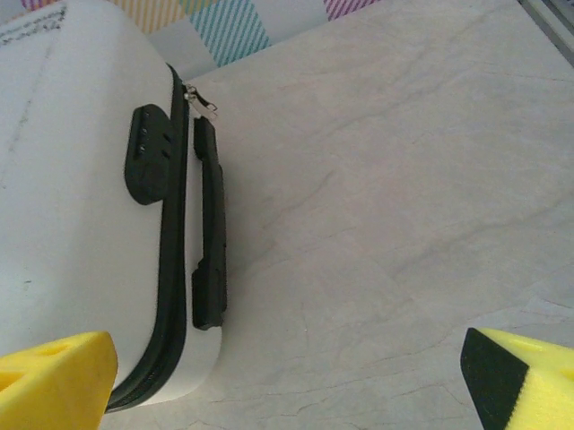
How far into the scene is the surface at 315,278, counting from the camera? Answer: Depth: 12.8 in.
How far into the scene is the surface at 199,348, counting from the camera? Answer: Depth: 10.6 in.
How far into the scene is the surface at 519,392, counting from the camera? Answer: Depth: 2.8 in.
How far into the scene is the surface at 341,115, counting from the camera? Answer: Depth: 15.8 in.
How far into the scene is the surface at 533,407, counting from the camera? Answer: Depth: 2.7 in.
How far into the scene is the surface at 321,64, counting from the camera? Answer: Depth: 17.7 in.
